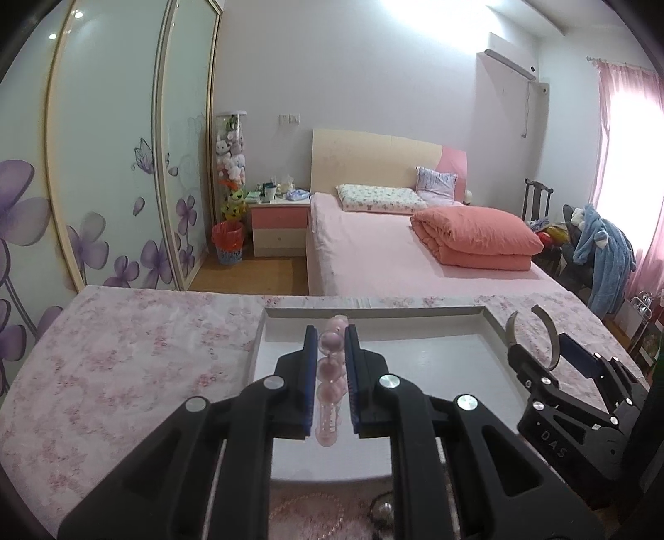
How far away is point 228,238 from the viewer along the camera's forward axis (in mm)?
1800

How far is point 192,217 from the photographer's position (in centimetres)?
166.4

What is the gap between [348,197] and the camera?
69.81 inches

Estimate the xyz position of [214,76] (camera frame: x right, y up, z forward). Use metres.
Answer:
(-0.984, 1.640, 1.516)

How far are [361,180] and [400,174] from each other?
36.1cm

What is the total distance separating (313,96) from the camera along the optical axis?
174.9cm

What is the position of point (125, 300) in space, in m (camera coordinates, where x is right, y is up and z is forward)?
(-0.357, -0.052, 0.334)

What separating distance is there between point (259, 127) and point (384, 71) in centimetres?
119.4

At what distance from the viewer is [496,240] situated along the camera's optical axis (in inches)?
43.22

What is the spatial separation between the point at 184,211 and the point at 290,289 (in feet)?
3.047

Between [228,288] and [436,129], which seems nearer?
[228,288]

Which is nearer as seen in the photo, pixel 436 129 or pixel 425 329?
pixel 425 329

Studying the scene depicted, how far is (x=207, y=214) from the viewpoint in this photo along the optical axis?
1.964 m

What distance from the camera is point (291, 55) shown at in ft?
5.019

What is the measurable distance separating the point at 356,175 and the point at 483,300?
6.107 ft

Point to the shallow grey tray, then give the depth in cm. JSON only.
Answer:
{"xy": [415, 312], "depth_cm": 33.2}

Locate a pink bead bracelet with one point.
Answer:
(329, 381)

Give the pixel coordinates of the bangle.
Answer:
(533,337)

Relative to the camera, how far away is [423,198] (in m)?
1.980

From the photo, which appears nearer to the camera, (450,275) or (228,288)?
(450,275)
